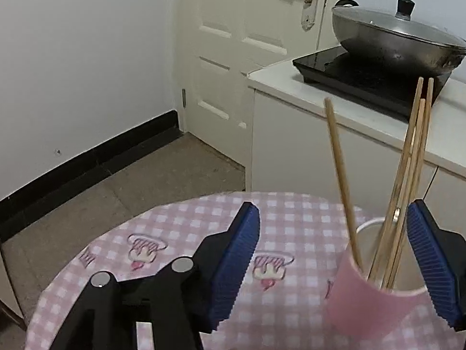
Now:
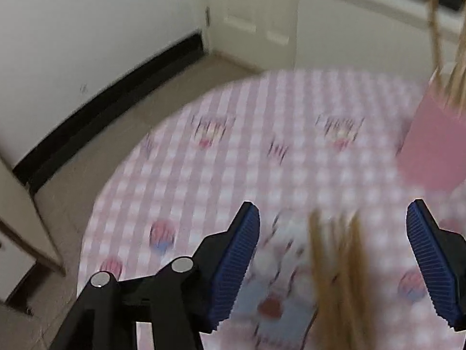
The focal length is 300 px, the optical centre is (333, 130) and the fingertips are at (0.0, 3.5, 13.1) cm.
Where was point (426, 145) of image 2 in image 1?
[349, 304]
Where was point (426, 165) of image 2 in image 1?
[350, 320]
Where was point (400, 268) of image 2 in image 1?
out of view
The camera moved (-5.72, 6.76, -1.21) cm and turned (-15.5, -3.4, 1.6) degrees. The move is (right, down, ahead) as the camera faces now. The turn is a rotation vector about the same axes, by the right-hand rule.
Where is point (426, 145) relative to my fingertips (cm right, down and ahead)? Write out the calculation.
Match in image 1: (349, 304)
Lens distortion: too large to triangulate
Estimated depth ≈ 26.7 cm
Right of the camera ≈ 8.6 cm
Down from the camera ≈ 1.4 cm
Offset = (right, down, depth) - fingertips = (8.6, 1.4, 26.7) - (0.0, 3.5, 13.1) = (8.6, -2.1, 13.6) cm
Between the fingers? no
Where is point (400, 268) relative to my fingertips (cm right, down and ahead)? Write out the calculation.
Match in image 1: out of view, so can't triangulate
Estimated depth ≈ 23.8 cm
Right of the camera ≈ 5.8 cm
Down from the camera ≈ 12.0 cm
Offset = (right, down, depth) - fingertips = (5.8, 12.0, 23.8) - (0.0, 3.5, 13.1) = (5.8, 8.5, 10.7) cm
Between the fingers? no
